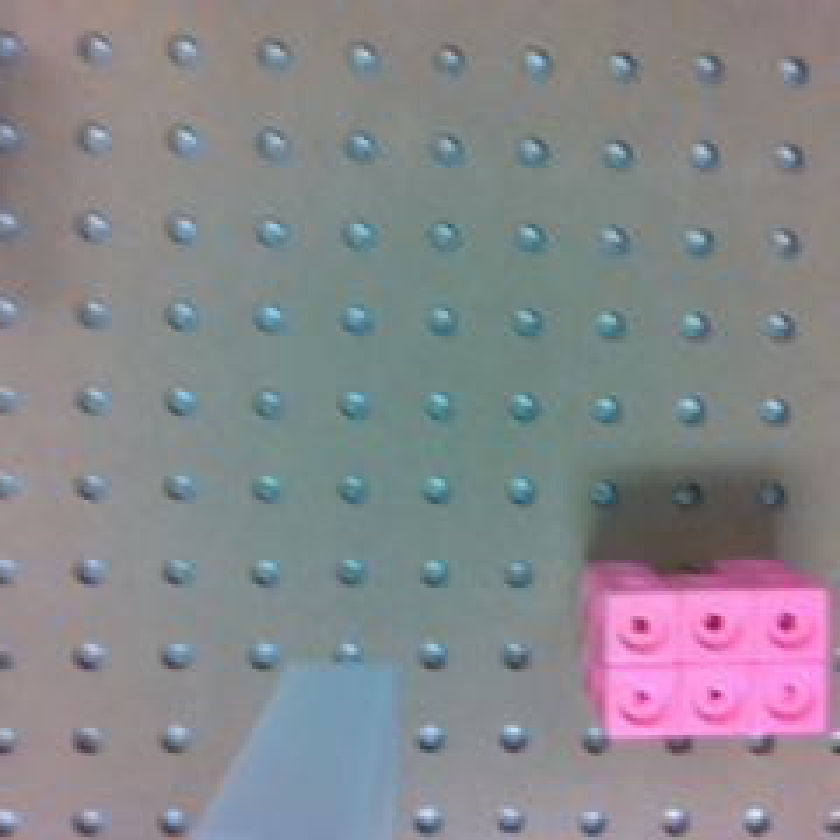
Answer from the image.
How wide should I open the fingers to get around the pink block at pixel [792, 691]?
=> 1.8 cm
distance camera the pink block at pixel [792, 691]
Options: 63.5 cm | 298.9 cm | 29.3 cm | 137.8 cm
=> 29.3 cm
